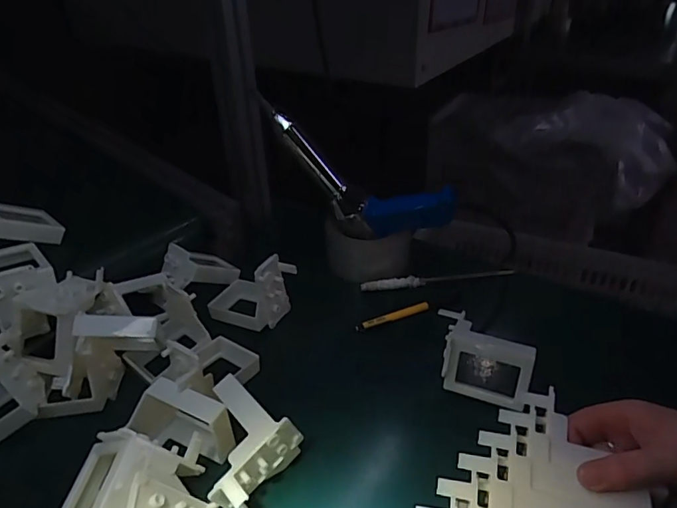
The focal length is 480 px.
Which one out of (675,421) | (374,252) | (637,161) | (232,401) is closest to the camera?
(675,421)

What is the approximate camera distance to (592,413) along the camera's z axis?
348 mm

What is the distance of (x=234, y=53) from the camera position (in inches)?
23.36

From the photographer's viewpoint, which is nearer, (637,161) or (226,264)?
(226,264)

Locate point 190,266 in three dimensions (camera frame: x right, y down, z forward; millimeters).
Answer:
(-171, 14, 555)

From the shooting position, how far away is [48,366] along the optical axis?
0.467 meters

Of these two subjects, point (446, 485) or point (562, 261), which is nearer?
point (446, 485)

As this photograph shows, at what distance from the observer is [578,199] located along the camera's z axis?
132.8cm

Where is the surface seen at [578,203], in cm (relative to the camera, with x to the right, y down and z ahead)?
(66.3, -14.0, 133.4)

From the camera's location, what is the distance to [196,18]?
22.21 inches

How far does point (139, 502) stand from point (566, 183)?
130.9 cm

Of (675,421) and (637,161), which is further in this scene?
(637,161)

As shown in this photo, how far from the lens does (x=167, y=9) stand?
577 mm

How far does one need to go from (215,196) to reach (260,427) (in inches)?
13.70

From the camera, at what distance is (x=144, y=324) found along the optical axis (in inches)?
17.49

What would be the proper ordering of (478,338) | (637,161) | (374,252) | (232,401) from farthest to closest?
1. (637,161)
2. (374,252)
3. (478,338)
4. (232,401)

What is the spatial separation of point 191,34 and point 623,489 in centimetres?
61.3

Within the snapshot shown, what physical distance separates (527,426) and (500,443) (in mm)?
26

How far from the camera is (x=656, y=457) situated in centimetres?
30.2

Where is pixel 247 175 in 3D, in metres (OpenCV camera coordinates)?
(-0.132, -0.113, 0.698)

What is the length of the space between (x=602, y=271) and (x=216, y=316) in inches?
28.41

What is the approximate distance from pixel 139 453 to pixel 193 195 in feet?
1.221

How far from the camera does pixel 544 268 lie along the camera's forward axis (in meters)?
0.926
